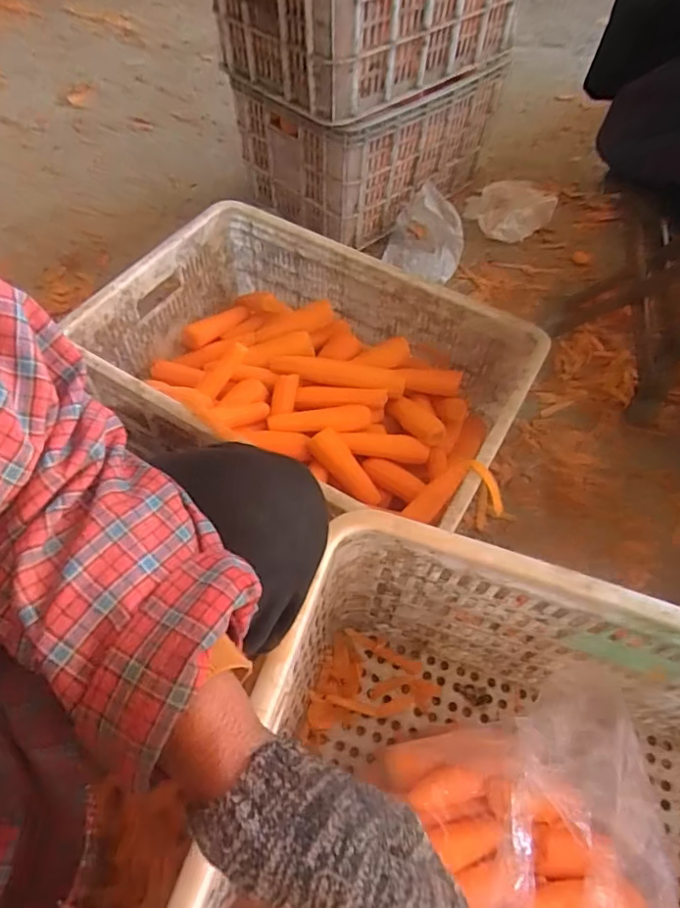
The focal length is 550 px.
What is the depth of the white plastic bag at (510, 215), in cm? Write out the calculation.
Edge pixels: (464, 211), (554, 211)
Real span ≈ 18.2 cm
Span in the image = 554 - 464 = 90 px
Depth = focal length × real span / span in the image = 550 × 18.2 / 90 = 111.2 cm
